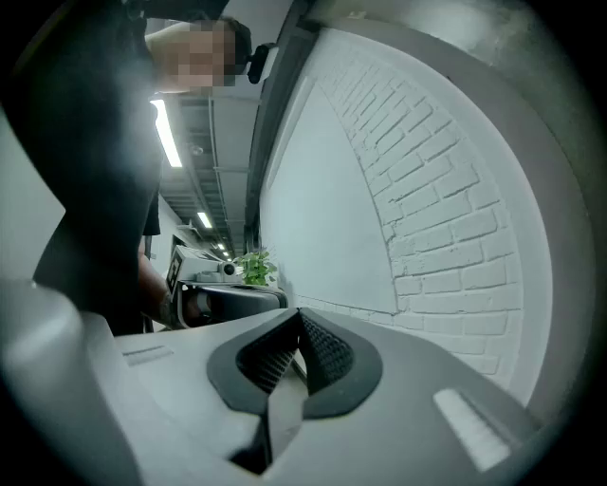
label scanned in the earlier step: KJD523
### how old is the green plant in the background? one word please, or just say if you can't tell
unknown

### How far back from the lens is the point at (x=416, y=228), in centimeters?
Roughly 38 cm.

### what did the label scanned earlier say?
it said KJD523

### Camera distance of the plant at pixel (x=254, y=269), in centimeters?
About 138 cm from the camera.

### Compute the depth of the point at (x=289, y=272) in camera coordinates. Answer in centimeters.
Around 137 cm.

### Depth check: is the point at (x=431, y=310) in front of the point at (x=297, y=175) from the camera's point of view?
Yes

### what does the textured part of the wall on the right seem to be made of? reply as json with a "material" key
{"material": "white-painted brick"}

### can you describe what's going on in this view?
a dark gripper with ridged, textured pads is in the foreground, seen through a fisheye lens. a person in dark clothes stands on the left, and there's a leafy plant further back. a white wall runs along the right, with strip lights on the ceiling behind.

